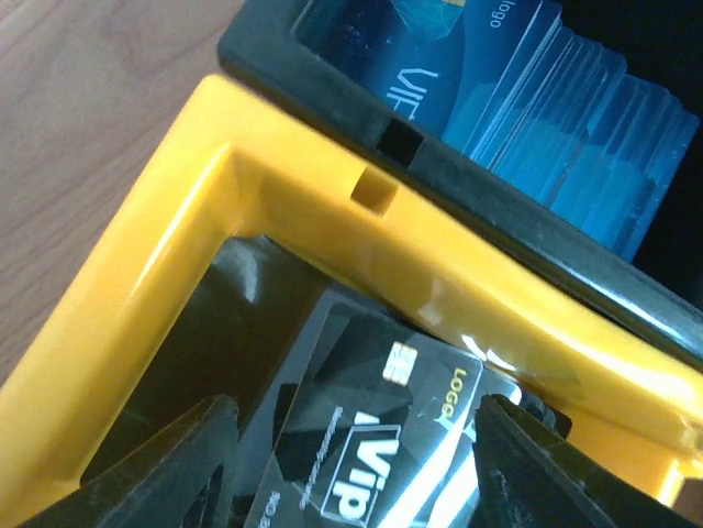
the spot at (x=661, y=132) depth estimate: 15.3 centimeters
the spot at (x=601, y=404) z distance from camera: 12.1 centimeters
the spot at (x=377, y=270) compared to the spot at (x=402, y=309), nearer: the spot at (x=377, y=270)
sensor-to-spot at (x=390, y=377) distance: 12.7 centimeters
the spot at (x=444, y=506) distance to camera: 13.1 centimeters
